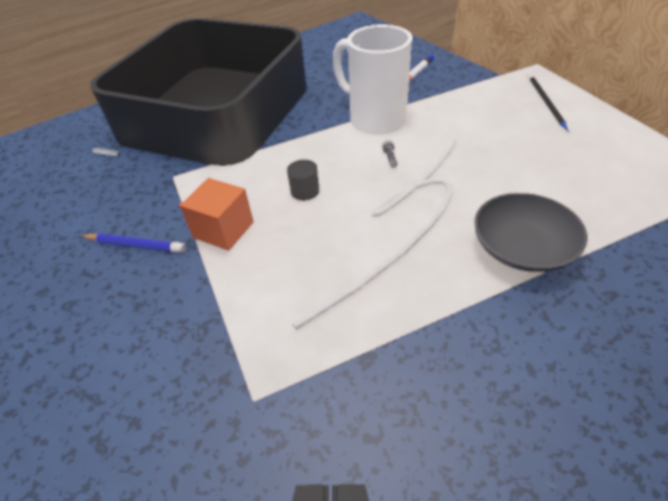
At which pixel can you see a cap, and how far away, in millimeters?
[303,179], 462 millimeters

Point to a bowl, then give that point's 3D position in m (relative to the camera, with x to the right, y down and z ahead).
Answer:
[530,231], at (0.185, -0.018, 0.428)

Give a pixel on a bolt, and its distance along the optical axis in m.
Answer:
(390,153), 0.512 m

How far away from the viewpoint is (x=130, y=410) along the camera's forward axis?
1.100ft

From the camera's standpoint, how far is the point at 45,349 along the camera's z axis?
377mm

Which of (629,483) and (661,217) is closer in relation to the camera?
(629,483)

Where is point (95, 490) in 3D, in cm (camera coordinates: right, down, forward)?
(-15.9, 16.0, 29.8)

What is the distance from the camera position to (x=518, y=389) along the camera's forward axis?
329 millimetres

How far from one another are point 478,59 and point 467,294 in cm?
77.9

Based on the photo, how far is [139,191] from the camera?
1.686 feet

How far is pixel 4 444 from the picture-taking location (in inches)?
12.74

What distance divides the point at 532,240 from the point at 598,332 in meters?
0.10

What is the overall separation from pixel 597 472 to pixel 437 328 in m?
0.14

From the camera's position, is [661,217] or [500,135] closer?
[661,217]

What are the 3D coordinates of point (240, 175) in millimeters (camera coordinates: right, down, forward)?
(-107, -86, 520)

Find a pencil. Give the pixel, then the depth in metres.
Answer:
[137, 242], 0.445 metres

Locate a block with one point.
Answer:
(217, 213)

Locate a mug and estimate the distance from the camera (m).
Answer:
(376, 77), 0.506 m

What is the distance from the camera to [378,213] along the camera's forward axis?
17.95 inches

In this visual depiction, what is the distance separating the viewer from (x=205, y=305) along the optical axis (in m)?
0.40

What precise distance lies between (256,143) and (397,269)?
24.7 centimetres

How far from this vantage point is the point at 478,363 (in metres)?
0.34
